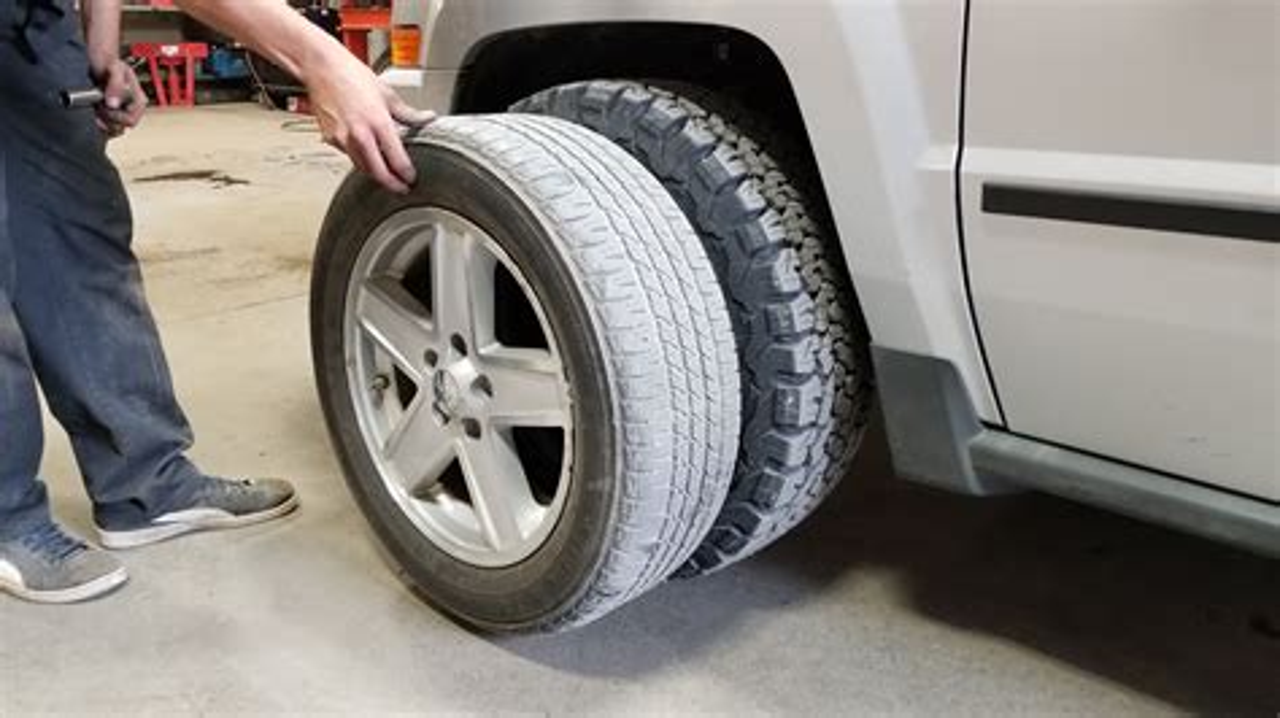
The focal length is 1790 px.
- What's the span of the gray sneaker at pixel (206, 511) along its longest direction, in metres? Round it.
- I make the gray sneaker at pixel (206, 511) about 0.3 m.
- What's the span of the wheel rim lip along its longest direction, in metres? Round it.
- I make the wheel rim lip about 0.5 m.
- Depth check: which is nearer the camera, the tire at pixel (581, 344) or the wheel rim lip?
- I'd say the tire.
